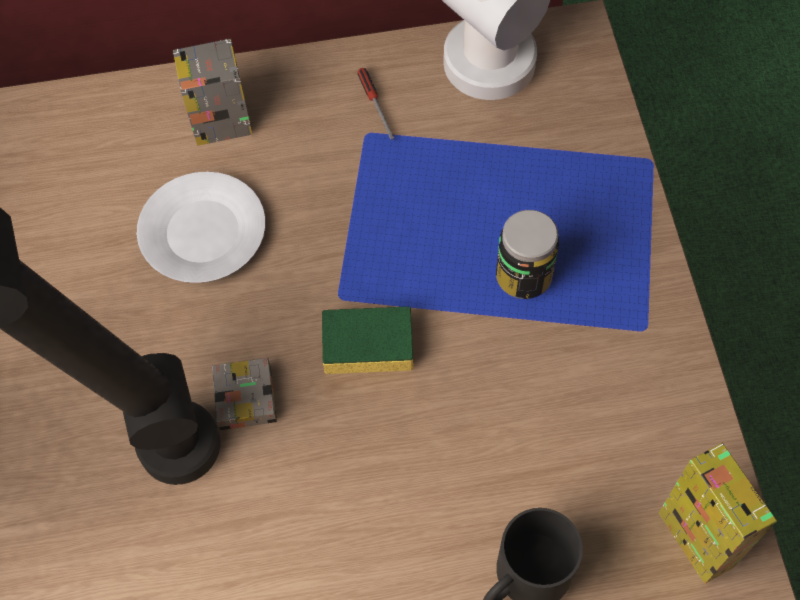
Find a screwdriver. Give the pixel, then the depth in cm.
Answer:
[373, 96], 159.7 cm

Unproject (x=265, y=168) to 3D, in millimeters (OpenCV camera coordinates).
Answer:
(-178, -174, 1563)

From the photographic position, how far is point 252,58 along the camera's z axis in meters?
1.65

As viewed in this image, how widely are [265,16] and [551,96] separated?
0.53 metres

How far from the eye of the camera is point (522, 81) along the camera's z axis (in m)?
1.59

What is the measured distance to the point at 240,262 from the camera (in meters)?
1.48

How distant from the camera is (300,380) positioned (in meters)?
1.42

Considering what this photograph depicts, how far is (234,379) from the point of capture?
1.40 m

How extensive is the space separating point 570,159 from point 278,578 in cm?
66.1

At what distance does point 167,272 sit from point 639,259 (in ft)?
1.95

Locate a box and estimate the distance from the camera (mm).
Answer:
(715,513), 1180 mm

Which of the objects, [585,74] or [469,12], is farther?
[585,74]

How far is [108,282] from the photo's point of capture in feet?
4.88

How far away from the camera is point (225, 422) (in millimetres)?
1376

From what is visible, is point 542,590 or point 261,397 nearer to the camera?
point 542,590

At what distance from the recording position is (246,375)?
4.583ft

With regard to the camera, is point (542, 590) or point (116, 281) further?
point (116, 281)

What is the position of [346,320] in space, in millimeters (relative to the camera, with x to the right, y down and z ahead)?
(-64, 25, 1417)

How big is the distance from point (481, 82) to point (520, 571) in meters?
0.65
